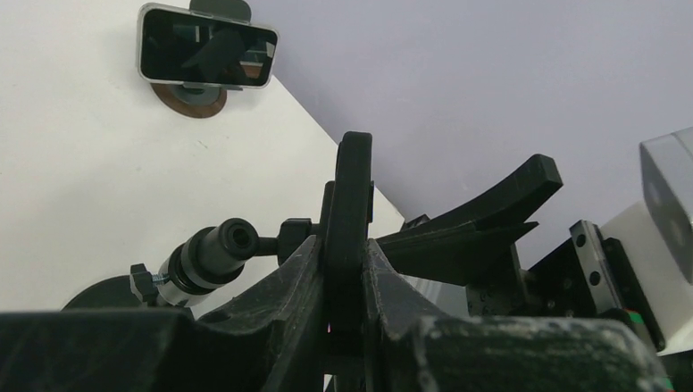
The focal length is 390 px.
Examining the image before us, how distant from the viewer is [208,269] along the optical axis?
1.015ft

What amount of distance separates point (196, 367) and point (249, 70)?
1.504 ft

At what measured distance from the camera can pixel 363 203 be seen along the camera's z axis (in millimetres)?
133

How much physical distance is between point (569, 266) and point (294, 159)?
0.427 metres

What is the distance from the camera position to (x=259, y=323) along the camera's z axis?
0.224 feet

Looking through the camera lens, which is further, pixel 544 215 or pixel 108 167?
pixel 544 215

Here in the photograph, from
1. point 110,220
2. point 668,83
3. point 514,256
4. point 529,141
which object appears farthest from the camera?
point 529,141

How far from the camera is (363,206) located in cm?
13.2

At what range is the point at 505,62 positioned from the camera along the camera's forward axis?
489 mm

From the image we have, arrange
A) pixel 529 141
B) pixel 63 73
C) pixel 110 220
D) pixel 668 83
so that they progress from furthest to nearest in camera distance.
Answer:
pixel 529 141 > pixel 668 83 > pixel 63 73 > pixel 110 220

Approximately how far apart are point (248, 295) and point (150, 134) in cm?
40.9

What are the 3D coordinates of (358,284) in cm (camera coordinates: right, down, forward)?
(0.4, 2.7, 11.8)

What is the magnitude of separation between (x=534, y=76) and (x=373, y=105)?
22.9cm

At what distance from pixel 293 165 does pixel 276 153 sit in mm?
30

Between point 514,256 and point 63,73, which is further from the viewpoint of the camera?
point 63,73

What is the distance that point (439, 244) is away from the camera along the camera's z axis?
21.3 cm

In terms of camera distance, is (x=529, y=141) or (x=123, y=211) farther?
(x=529, y=141)

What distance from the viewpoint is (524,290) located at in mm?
195

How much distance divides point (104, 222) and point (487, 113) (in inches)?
18.88

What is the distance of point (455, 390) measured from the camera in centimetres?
2.9

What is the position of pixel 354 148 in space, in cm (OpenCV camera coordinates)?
(0.3, -1.8, 15.1)

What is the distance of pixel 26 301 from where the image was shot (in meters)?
0.315

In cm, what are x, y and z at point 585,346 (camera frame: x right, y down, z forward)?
(2.0, 1.2, 3.1)
